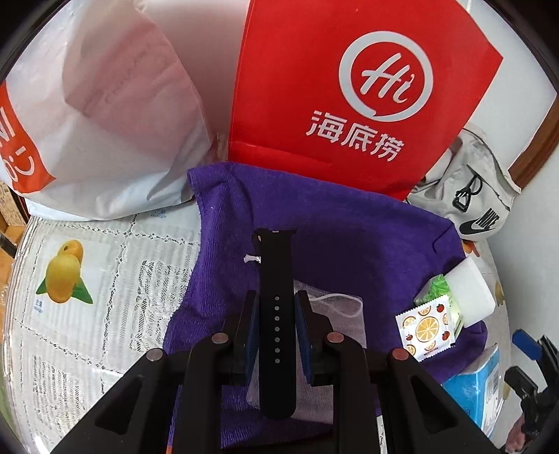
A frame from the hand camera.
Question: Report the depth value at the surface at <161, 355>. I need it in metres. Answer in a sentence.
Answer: Along the camera's viewing axis, the surface at <161, 355> is 0.065 m out.

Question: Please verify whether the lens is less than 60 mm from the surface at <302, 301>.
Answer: no

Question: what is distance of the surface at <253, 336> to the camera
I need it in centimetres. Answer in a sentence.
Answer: The surface at <253, 336> sits 8.9 cm from the camera.

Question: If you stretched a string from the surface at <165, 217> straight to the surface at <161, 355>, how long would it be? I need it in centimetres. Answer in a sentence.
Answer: Going straight from the surface at <165, 217> to the surface at <161, 355> covers 14.7 cm.

